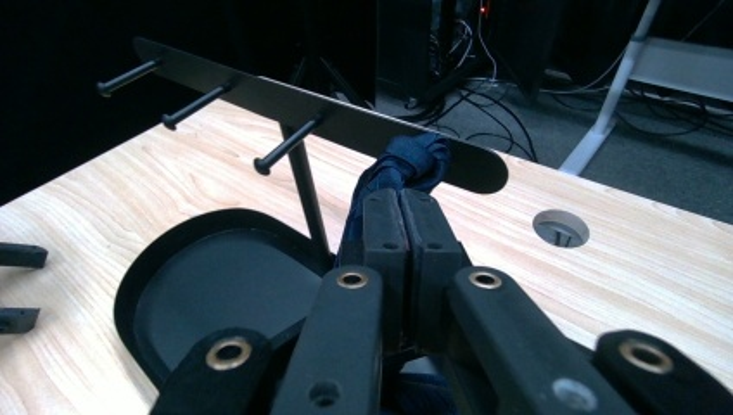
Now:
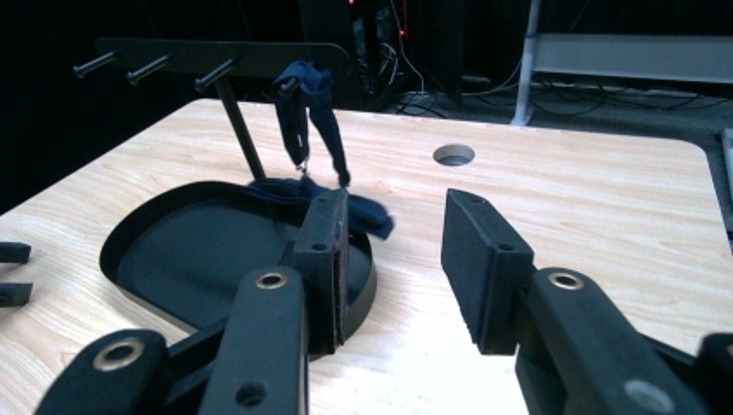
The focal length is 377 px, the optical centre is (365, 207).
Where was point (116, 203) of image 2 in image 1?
[148, 204]
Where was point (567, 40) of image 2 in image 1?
[683, 50]
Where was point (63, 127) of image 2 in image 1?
[113, 72]
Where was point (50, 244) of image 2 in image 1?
[71, 247]
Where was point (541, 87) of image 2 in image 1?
[630, 95]
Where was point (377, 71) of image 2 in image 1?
[447, 50]
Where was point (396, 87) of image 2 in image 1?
[465, 71]
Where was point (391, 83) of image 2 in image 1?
[460, 66]
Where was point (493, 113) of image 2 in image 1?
[567, 117]
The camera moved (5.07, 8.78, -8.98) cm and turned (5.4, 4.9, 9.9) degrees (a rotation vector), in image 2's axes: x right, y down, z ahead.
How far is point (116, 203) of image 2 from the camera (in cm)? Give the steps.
Match in image 1: (148, 204)
Lens distortion: small
Corrected for the turn = (148, 204) rotated by (-5.4, -4.9, -9.9) degrees = (107, 283)
Shift in y = 283 − 203 = 80 px
Pixels from centre = 283 − 207 = 76 px
Depth = (focal length × move down − pixels from centre × move ahead) / shift = (377 × 8.78 − 76 × (-8.98)) / 80 = (3310.06 − (-682.48)) / 80 = 3992.54 / 80 = 49.9 cm
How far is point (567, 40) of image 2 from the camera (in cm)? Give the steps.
Match in image 1: (683, 50)
Lens distortion: small
Corrected for the turn = (683, 50) rotated by (-5.4, -4.9, -9.9) degrees = (596, 54)
Shift in x = 596 − 567 = 29 px
Pixels from centre = 596 − 365 = 231 px
Depth = (focal length × move right − pixels from centre × move ahead) / shift = (377 × 5.07 − 231 × (-8.98)) / 29 = (1911.39 − (-2074.38)) / 29 = 3985.77 / 29 = 137.4 cm
